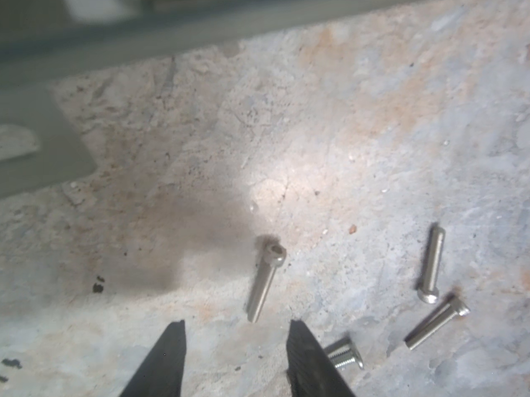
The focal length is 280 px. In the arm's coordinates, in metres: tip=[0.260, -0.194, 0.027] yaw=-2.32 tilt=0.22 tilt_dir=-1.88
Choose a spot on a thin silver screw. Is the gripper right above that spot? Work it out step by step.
Thin silver screw: pixel (274, 253)
Going straight down, the gripper lands at: (228, 287)
Offset right in the image ≈ 0.018 m
Offset up in the image ≈ 0.016 m
Image right, in the arm's axes = (cos(yaw), sin(yaw)) = (cos(-2.32), sin(-2.32)) = (-0.681, -0.732)
Image up, in the arm's axes = (-sin(yaw), cos(yaw)) = (0.732, -0.681)
Move = offset right × image right + offset up × image up = 0.018 × (-0.681, -0.732) + 0.016 × (0.732, -0.681) = (-0.001, -0.024) m
Target = tip + move = (0.260, -0.194) + (-0.001, -0.024) = (0.259, -0.218) m
Length of the move = √((-0.001)² + (-0.024)²) = 0.024 m
Lined up (within 0.02 m)? 0.024 ≥ 0.02, so no
